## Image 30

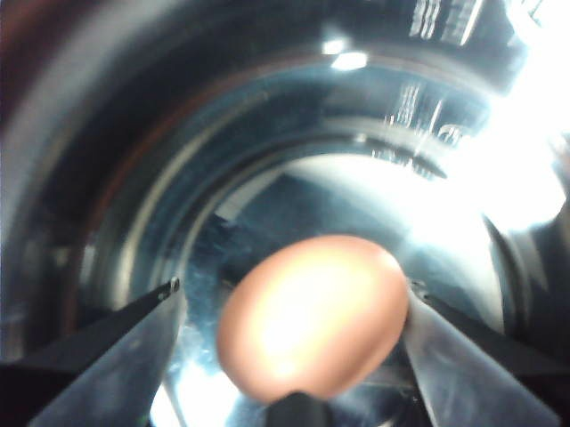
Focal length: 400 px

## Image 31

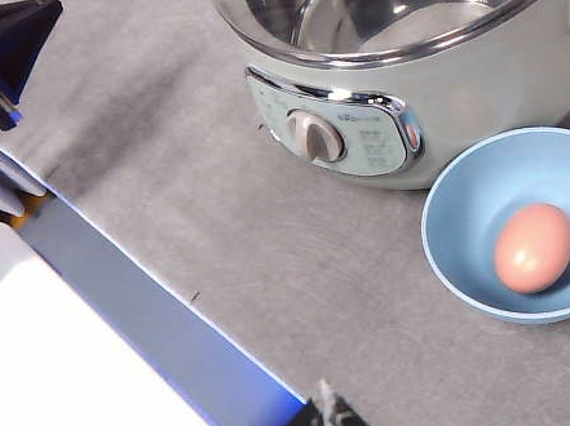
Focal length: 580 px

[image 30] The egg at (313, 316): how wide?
40 millimeters

